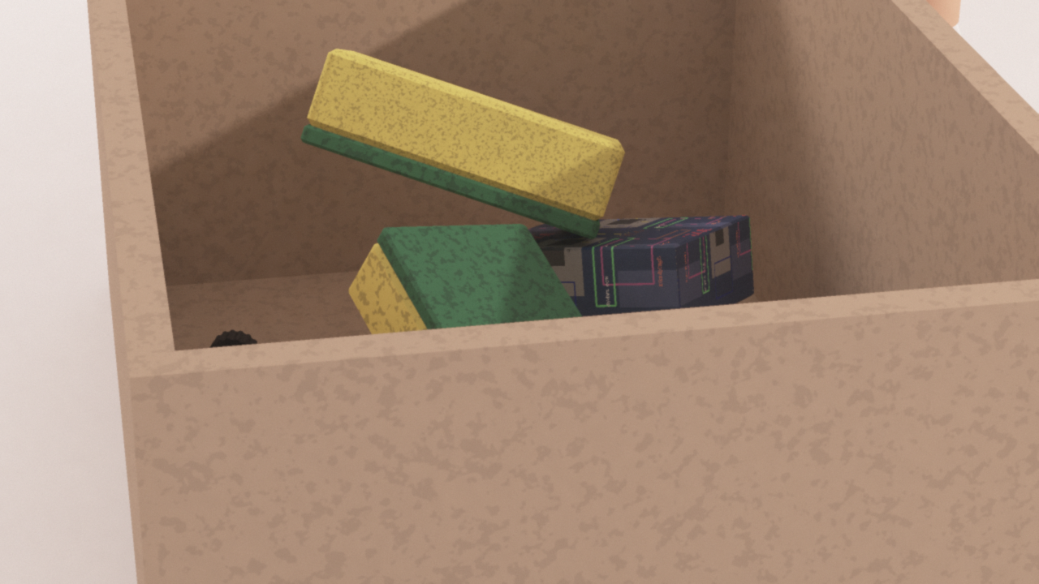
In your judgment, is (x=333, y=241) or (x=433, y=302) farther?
(x=333, y=241)

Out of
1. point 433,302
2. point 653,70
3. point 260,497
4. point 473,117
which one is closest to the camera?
point 260,497

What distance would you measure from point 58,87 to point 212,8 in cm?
25.7

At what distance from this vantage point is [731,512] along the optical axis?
575 millimetres

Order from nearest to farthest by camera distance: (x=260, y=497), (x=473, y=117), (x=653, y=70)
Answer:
(x=260, y=497) < (x=473, y=117) < (x=653, y=70)

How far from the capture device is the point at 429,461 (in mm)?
552

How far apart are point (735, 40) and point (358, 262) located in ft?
0.568

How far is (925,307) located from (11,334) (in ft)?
1.460

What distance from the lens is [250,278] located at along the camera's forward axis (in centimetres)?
93.4

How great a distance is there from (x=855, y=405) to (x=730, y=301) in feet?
0.771

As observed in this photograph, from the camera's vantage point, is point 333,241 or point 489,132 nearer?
point 489,132

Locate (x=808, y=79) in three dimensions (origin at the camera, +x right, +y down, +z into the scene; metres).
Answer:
(0.103, -0.076, 0.838)

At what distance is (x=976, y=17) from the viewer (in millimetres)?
1212

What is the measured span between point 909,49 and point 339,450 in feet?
0.897

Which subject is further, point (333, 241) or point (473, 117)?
point (333, 241)

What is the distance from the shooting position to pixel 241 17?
883 millimetres

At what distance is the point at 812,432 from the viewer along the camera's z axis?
22.41 inches

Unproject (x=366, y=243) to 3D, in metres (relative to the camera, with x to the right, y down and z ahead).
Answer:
(-0.061, -0.019, 0.937)

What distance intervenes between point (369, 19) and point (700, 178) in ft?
0.505

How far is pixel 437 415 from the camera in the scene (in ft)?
1.792

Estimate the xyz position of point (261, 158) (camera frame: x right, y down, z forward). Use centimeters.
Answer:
(-10.0, -5.2, 91.1)

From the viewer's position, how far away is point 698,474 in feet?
1.864

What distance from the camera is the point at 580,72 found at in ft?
3.021
